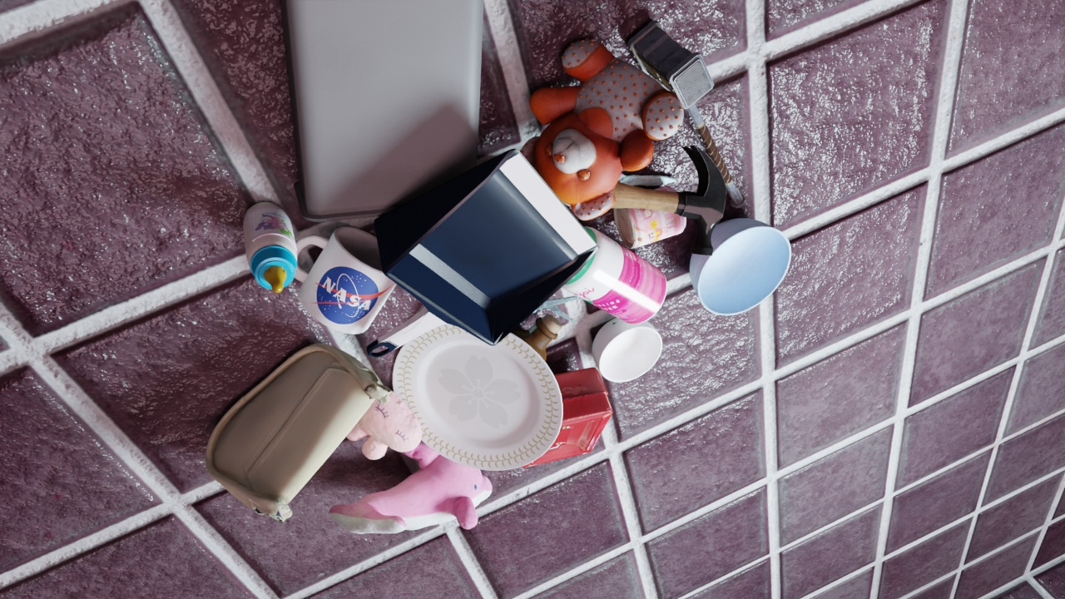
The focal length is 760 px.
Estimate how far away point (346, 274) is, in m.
0.841
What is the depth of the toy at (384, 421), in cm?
106.2
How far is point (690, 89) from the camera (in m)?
0.942
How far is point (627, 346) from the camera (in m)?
1.117
